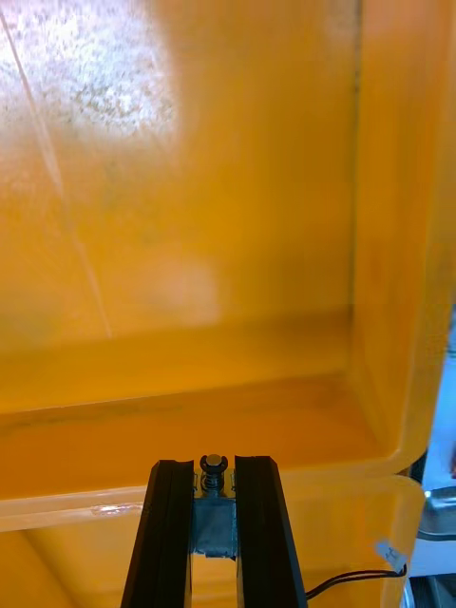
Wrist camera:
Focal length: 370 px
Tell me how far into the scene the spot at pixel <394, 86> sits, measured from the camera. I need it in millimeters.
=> approximately 143 mm
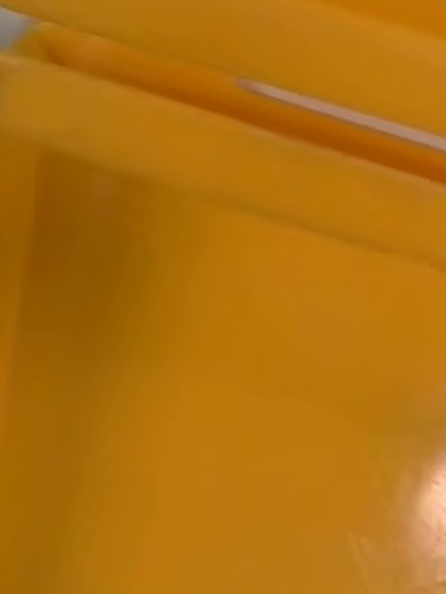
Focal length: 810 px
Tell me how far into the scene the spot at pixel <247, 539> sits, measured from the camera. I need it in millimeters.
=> approximately 265 mm
